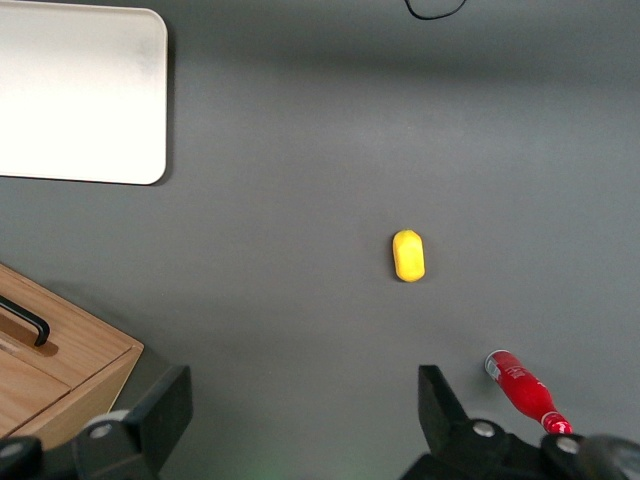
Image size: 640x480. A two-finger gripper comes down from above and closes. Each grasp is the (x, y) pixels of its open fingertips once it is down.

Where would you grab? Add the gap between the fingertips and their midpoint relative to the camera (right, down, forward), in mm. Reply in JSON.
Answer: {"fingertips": [[386, 257], [425, 252]], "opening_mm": 63, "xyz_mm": [131, 23, 619]}

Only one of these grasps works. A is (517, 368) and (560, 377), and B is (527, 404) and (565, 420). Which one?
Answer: B

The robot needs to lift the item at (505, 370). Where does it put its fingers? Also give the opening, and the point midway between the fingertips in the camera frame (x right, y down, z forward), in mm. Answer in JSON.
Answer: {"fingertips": [[523, 418], [564, 400]], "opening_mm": 57, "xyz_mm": [286, 221, 498]}

